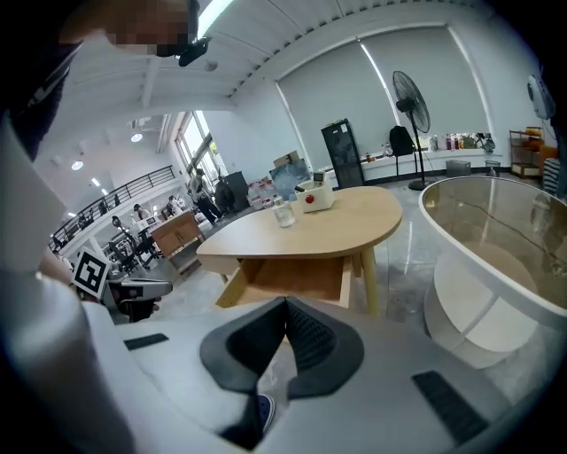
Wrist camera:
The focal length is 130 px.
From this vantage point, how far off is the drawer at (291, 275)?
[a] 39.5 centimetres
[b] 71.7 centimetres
[a]
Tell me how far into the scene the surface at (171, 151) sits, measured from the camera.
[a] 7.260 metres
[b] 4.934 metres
[b]
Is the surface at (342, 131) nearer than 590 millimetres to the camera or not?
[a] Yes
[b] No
[b]
